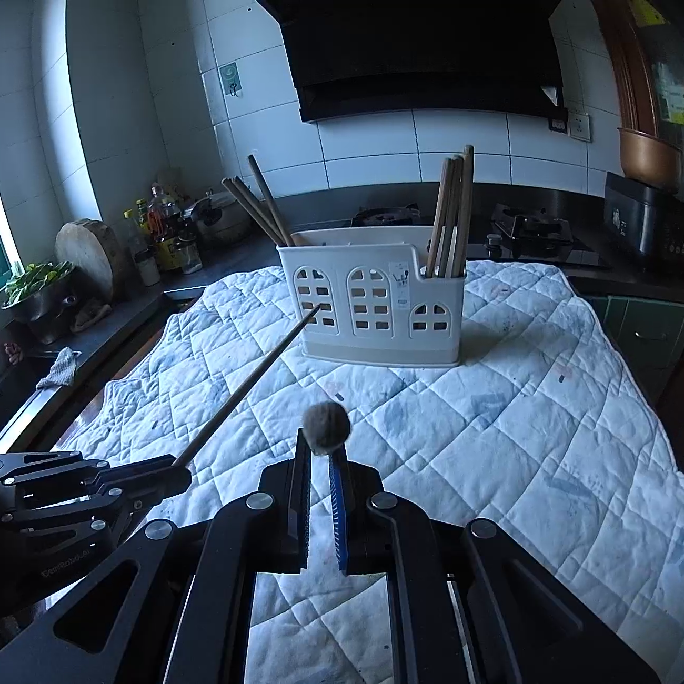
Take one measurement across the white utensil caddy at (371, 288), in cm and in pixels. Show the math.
True span ≈ 15.7 cm
Edges: (370, 226), (373, 364)
Apparent span = sqrt((373 - 370)^2 + (364 - 226)^2) = 138 px
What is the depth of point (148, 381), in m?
0.433
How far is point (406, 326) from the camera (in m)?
0.331
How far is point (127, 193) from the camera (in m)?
0.922
